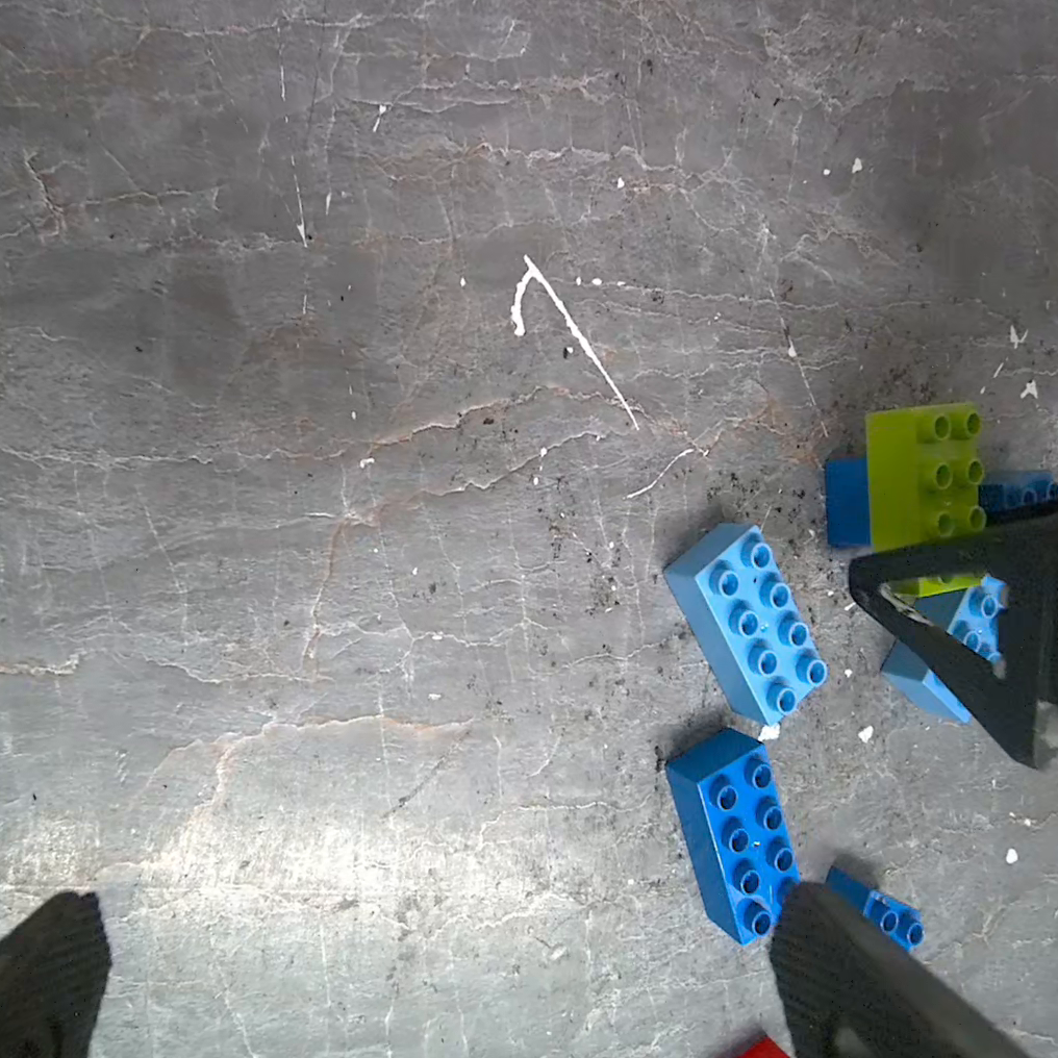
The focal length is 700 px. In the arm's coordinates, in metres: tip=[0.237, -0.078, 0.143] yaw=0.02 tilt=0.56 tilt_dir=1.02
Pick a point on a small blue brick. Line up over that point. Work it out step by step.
Small blue brick: at (728, 587)
Spot straight below the gripper: (300, 711)
Gap right in the picture ≈ 0.146 m
Gap up in the picture ≈ 0.035 m
Picture right, in the arm's axes = (cos(yaw), sin(yaw)) = (cos(0.02), sin(0.02)) = (1.000, 0.020)
Picture up, in the arm's axes = (-sin(yaw), cos(yaw)) = (-0.020, 1.000)
Move = gap right * picture right + gap up * picture up = 0.146 * (1.000, 0.020) + 0.035 * (-0.020, 1.000) = (0.145, 0.038) m
Target = tip + move = (0.237, -0.078) + (0.145, 0.038) = (0.382, -0.040) m
Distance to move = sqrt(0.145^2 + 0.038^2) = 0.150 m
Already lined up (within 0.02 m)? 0.150 >= 0.02, so no
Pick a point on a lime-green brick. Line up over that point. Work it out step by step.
Lime-green brick: at (923, 457)
Spot straight below the gripper: (300, 711)
Gap right in the picture ≈ 0.215 m
Gap up in the picture ≈ 0.078 m
Picture right, in the arm's axes = (cos(yaw), sin(yaw)) = (cos(0.02), sin(0.02)) = (1.000, 0.020)
Picture up, in the arm's axes = (-sin(yaw), cos(yaw)) = (-0.020, 1.000)
Move = gap right * picture right + gap up * picture up = 0.215 * (1.000, 0.020) + 0.078 * (-0.020, 1.000) = (0.213, 0.082) m
Target = tip + move = (0.237, -0.078) + (0.213, 0.082) = (0.450, 0.004) m
Distance to move = sqrt(0.213^2 + 0.082^2) = 0.228 m
Already lined up (within 0.02 m)? 0.228 >= 0.02, so no
